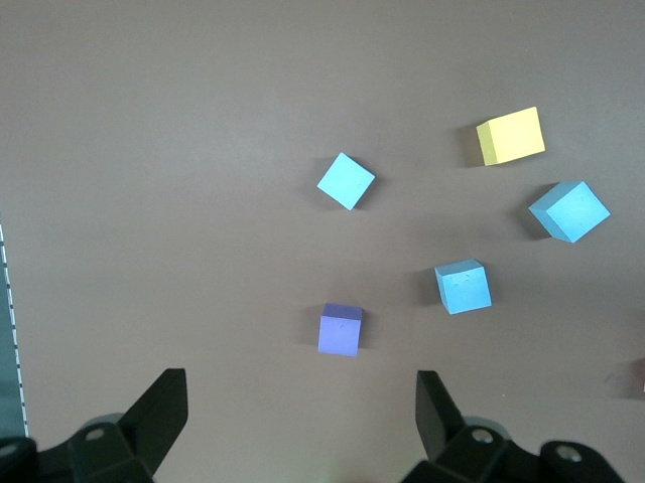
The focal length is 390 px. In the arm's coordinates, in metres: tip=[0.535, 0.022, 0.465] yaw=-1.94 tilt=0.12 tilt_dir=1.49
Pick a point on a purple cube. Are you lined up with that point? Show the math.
Purple cube: pixel (341, 319)
Going straight down, the gripper lands at: (352, 248)
Error right in the image ~ -0.016 m
Error up in the image ~ -0.100 m
Image right, in the arm's axes = (cos(yaw), sin(yaw)) = (cos(-1.94), sin(-1.94)) = (-0.361, -0.933)
Image up, in the arm's axes = (-sin(yaw), cos(yaw)) = (0.933, -0.361)
Move = error right * image right + error up * image up = -0.016 * (-0.361, -0.933) + (-0.100) * (0.933, -0.361) = (-0.088, 0.051) m
New position = tip + move = (0.535, 0.022) + (-0.088, 0.051) = (0.447, 0.073) m
Distance to move = sqrt((-0.088)**2 + 0.051**2) = 0.102 m
Lined up (within 0.02 m)? 0.102 >= 0.02, so no
